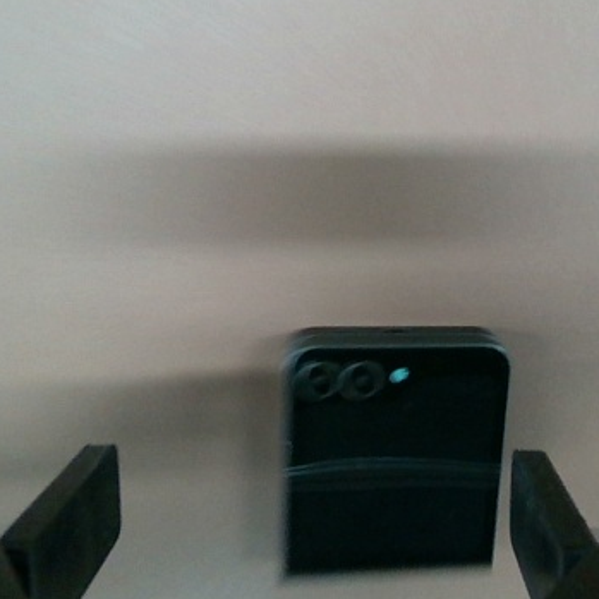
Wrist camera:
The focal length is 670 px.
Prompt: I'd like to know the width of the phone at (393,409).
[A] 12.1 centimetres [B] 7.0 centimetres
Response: B

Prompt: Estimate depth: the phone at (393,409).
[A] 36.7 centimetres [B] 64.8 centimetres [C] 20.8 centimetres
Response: C

